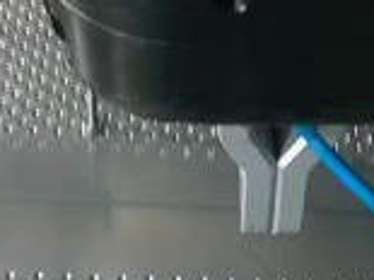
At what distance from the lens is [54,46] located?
68.6 cm

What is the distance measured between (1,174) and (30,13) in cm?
19.2

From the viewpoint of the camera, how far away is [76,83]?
659 millimetres

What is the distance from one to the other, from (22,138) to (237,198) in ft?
0.607

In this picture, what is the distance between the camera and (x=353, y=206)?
598 millimetres

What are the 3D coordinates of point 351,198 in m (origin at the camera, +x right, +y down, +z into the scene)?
(0.136, 0.049, 0.601)

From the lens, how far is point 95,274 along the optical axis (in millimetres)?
539

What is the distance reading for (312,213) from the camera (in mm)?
590

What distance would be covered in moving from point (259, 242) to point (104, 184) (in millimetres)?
132

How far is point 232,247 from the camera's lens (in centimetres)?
56.2

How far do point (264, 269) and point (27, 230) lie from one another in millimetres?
182

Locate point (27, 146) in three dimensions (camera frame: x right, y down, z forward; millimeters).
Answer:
(-131, 5, 610)

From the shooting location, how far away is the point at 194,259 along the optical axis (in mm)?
553

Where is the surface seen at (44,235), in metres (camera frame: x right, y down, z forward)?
(-0.108, 0.072, 0.557)

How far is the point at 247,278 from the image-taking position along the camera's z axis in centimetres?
54.6

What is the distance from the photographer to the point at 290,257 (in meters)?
0.561
